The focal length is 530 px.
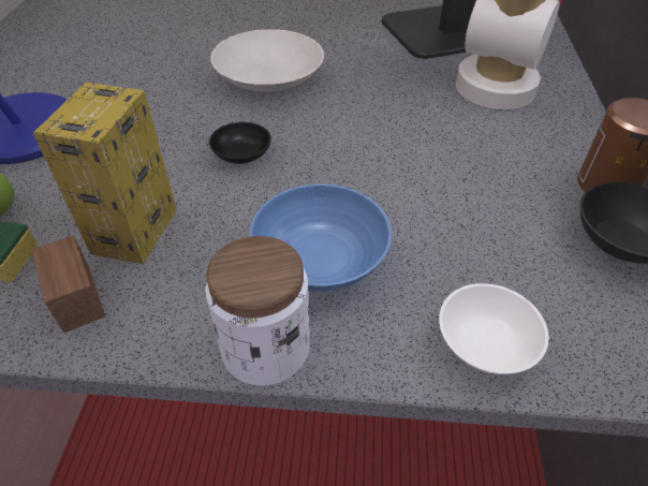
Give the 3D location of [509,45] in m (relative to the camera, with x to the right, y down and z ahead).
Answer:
(0.259, -0.276, 0.739)

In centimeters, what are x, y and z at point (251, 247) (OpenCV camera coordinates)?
(-6.0, 0.4, 44.5)

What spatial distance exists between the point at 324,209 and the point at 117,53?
542mm

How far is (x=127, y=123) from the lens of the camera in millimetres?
509

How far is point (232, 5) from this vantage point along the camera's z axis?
1050 millimetres

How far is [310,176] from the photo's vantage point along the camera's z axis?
0.693m

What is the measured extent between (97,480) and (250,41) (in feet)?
3.494

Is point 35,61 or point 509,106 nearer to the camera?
point 509,106

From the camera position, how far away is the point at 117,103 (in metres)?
0.511

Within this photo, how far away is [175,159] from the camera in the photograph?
71.7 centimetres

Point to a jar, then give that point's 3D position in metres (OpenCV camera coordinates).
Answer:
(260, 309), at (-0.048, 0.051, 0.405)

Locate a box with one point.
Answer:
(109, 170)

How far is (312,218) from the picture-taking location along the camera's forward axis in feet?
2.041

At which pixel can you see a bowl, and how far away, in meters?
(267, 59), 0.895 meters

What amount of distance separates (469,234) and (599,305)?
0.156m

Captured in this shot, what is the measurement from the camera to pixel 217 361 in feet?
1.662

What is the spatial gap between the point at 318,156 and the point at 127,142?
27.7cm

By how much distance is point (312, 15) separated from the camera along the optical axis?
102.3 centimetres

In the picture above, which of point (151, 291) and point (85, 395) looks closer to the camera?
point (151, 291)

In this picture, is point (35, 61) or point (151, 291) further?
point (35, 61)
